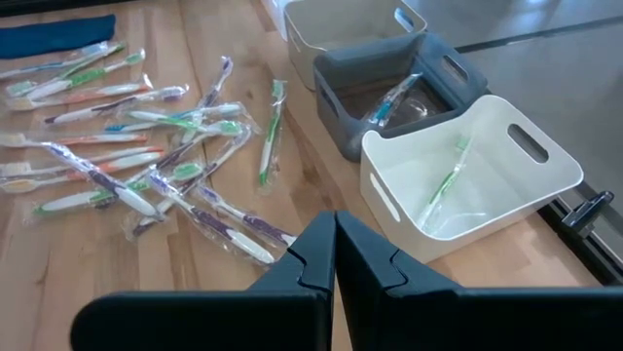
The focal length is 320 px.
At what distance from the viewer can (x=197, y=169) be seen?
386mm

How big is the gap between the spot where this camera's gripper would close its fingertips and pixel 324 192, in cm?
27.5

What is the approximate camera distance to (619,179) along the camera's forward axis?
1413mm

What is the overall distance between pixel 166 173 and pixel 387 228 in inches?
10.69

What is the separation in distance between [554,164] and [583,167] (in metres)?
1.519

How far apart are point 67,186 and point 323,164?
31.3cm

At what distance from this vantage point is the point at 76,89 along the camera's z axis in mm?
487

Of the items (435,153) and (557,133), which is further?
(557,133)

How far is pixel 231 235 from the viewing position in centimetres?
33.3

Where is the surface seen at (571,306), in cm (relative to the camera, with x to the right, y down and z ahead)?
(2.9, 1.5, 3.4)

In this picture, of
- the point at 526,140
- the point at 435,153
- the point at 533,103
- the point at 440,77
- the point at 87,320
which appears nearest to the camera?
the point at 87,320

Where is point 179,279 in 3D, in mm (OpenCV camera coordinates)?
(-131, 108, 317)

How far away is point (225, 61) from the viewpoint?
53.2 centimetres

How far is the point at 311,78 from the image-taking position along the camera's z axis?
0.468m

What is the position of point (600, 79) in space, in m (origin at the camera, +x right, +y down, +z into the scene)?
(1.727, -0.549, 1.859)

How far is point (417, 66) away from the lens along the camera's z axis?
0.483 meters

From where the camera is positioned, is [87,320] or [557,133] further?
[557,133]

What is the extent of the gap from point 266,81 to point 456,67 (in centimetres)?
28.2

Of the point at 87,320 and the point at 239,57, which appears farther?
the point at 239,57

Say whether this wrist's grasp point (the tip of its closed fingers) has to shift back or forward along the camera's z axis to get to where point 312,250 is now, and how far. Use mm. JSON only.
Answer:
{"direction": "back", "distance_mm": 35}

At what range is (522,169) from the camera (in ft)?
1.214

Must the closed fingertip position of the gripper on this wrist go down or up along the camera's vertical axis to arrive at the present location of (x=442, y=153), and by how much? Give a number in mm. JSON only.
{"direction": "up", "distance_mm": 43}

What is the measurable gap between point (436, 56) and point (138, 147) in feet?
1.416

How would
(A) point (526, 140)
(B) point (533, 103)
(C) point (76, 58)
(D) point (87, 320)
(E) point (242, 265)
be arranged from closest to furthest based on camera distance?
1. (D) point (87, 320)
2. (E) point (242, 265)
3. (A) point (526, 140)
4. (C) point (76, 58)
5. (B) point (533, 103)

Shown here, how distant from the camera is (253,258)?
327 millimetres

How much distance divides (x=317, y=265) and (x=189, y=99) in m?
0.467

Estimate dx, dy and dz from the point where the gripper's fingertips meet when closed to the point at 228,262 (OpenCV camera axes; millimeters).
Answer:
(-95, 76, 219)
